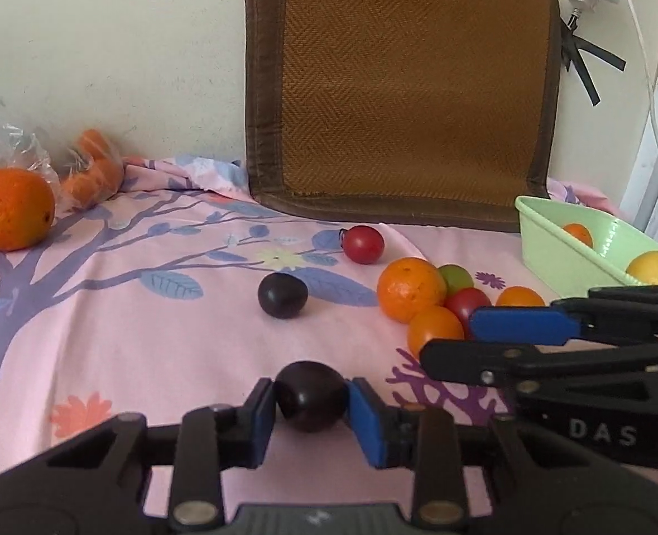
Q: Is the spot at pixel (257, 401) less than 70 millimeters from the camera?
Options: No | Yes
A: No
Q: Is distance camera to the spot at pixel (316, 404) smaller than 91 millimeters?
Options: No | Yes
A: No
Q: Quick check: how far is the spot at pixel (596, 71) from the spot at pixel (116, 389)?
Options: 676 millimeters | 1869 millimeters | 949 millimeters | 1332 millimeters
A: 676 millimeters
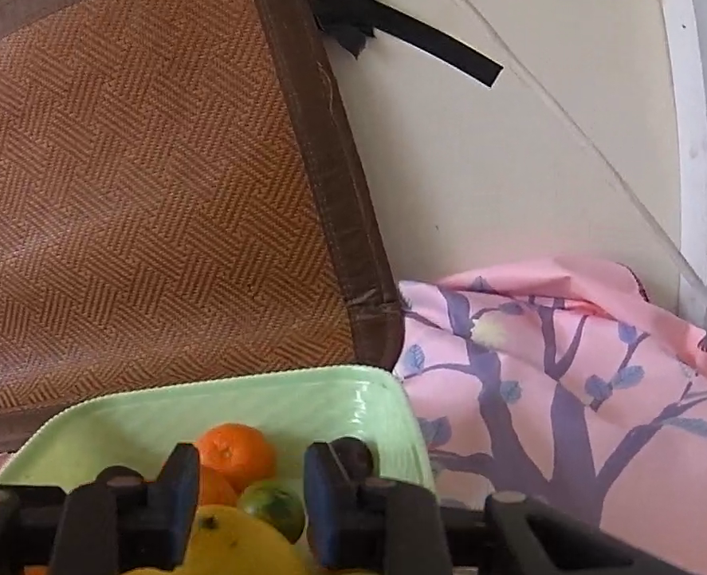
Q: Is the spot at pixel (650, 435) less than 200 millimeters from the camera?
Options: No | Yes
A: No
Q: Is distance camera to the spot at pixel (156, 186) smaller than 780 millimeters?
Options: No | Yes
A: Yes
Q: Quick check: how far is the spot at pixel (366, 257) from the spot at pixel (301, 217)?
Options: 26 millimeters | 51 millimeters
A: 51 millimeters
